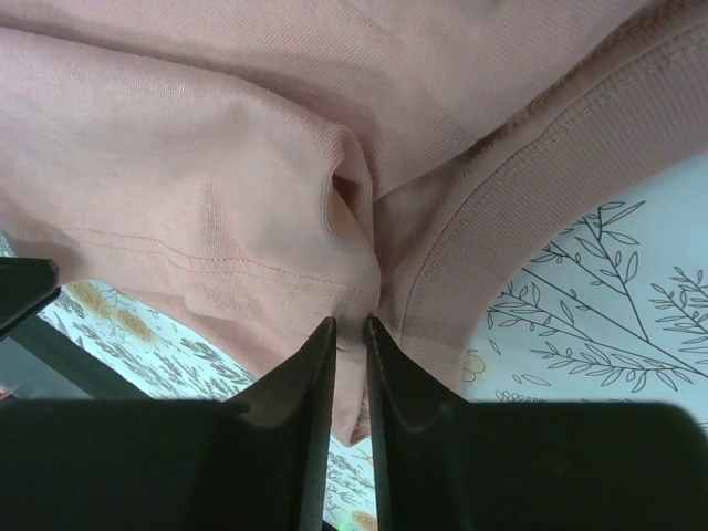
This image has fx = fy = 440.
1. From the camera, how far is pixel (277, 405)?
7.6cm from the camera.
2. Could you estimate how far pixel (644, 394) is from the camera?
It's about 12.8cm away.
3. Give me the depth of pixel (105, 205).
Depth: 16.8cm.
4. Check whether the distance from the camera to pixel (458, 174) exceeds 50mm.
yes
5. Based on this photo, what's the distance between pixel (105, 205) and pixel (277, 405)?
13.3cm or so.
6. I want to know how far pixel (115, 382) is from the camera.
39.2cm or so.
